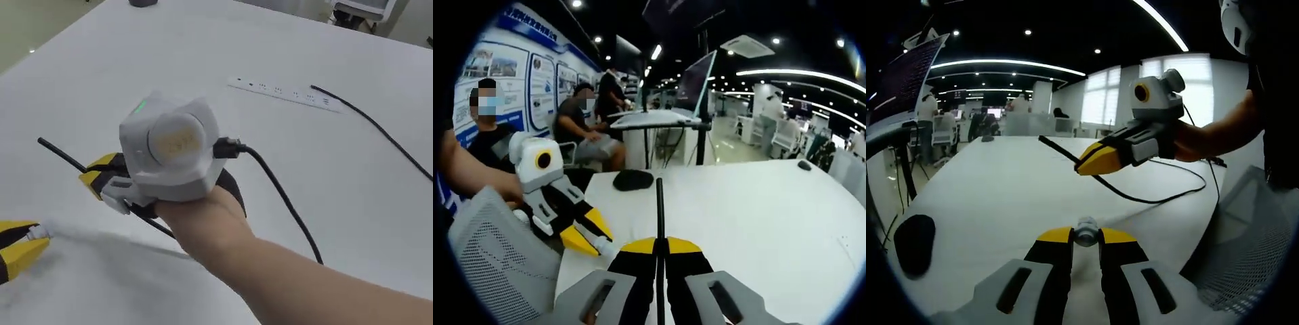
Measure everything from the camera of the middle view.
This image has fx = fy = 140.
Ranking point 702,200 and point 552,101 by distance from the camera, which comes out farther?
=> point 552,101
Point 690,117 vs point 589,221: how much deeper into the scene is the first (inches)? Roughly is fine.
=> 10 in
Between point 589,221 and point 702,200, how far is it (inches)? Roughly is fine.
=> 9 in
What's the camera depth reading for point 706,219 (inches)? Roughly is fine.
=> 10 in
